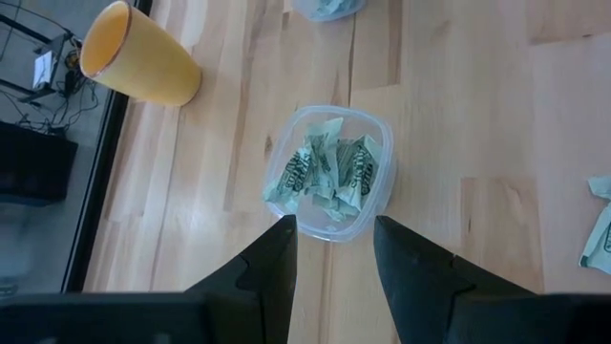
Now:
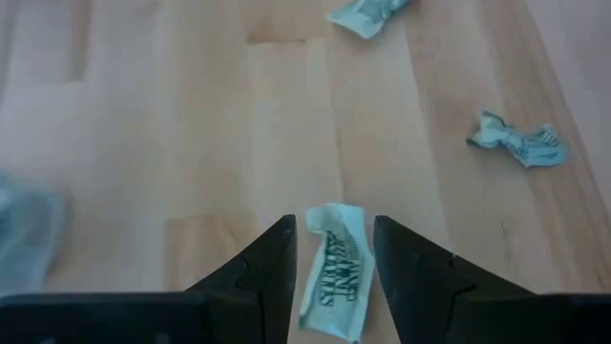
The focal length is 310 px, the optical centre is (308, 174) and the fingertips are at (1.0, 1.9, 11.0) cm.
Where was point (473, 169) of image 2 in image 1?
out of view
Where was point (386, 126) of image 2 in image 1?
out of view
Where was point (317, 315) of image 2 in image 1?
[601, 258]
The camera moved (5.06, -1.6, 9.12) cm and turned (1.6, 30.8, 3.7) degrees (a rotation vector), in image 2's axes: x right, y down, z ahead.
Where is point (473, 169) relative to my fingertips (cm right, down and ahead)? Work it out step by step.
Match in image 1: out of view, so can't triangulate
Depth ≈ 15.2 cm
Right of the camera = (x - centre x) * depth / focal length = (473 - 308) * 15.2 / 310 = 8.1 cm
Down from the camera = (y - centre y) * depth / focal length = (169 - 174) * 15.2 / 310 = -0.2 cm
From the fingertips = (right, down, depth) - fingertips = (8.1, -0.2, 15.2) - (1.0, 1.9, 11.0) = (7.1, -2.1, 4.2) cm
Is that point where the fingertips would close? no
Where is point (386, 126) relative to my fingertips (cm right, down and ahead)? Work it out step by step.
Match in image 1: out of view, so can't triangulate
Depth ≈ 15.8 cm
Right of the camera = (x - centre x) * depth / focal length = (386 - 308) * 15.8 / 310 = 4.0 cm
Down from the camera = (y - centre y) * depth / focal length = (126 - 174) * 15.8 / 310 = -2.4 cm
From the fingertips = (right, down, depth) - fingertips = (4.0, -2.4, 15.8) - (1.0, 1.9, 11.0) = (3.0, -4.3, 4.8) cm
Is that point where the fingertips would close? no
